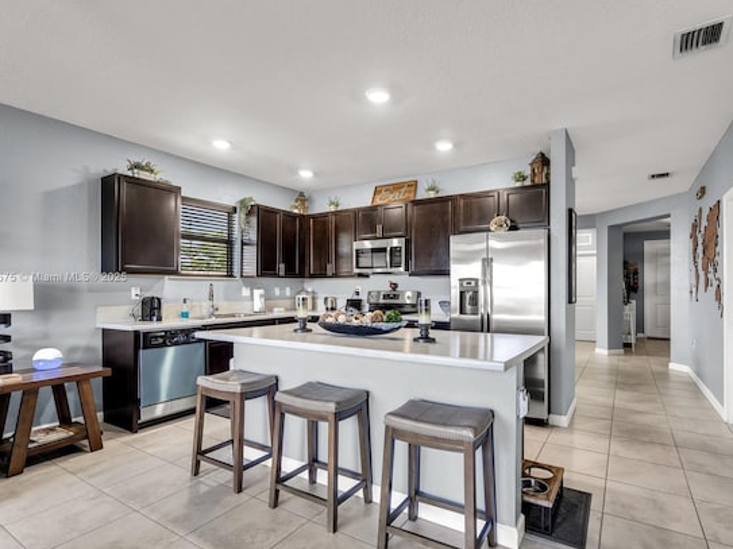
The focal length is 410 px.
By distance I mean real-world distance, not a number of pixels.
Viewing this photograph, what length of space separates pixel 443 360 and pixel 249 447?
1796 mm

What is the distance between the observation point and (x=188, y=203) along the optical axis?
4633 millimetres

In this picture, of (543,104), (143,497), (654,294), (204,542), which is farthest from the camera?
(654,294)

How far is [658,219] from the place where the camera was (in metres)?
6.41

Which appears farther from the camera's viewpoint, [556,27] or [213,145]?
[213,145]

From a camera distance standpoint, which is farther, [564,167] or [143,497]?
[564,167]

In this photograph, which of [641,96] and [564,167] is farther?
[564,167]

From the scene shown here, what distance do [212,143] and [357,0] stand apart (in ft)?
8.36

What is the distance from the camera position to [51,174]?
143 inches

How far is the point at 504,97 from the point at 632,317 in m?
6.79

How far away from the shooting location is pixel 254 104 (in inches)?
128

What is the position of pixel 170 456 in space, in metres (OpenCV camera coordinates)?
(-1.45, 1.36, 3.11)

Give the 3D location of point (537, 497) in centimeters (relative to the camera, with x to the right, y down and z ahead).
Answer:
(87, 112, 201)

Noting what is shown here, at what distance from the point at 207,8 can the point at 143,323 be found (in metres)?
2.82

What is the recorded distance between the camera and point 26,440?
2.89 metres

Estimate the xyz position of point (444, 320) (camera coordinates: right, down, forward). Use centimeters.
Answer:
(90, 52, 460)

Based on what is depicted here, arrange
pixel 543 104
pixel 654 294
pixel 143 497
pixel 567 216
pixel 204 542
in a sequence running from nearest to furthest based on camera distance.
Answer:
pixel 204 542 < pixel 143 497 < pixel 543 104 < pixel 567 216 < pixel 654 294

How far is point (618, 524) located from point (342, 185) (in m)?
4.82

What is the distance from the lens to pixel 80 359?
12.4 ft

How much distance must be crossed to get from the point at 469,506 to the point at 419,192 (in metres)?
4.02

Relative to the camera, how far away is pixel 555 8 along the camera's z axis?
6.69 feet

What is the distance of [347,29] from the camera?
2.27 m

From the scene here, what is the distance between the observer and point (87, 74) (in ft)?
9.34
